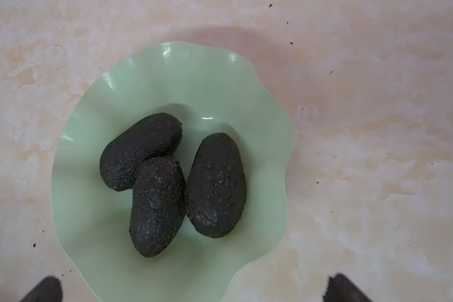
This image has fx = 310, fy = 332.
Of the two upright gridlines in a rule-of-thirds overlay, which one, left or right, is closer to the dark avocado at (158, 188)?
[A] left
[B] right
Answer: A
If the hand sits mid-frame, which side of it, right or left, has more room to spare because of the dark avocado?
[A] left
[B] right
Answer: B
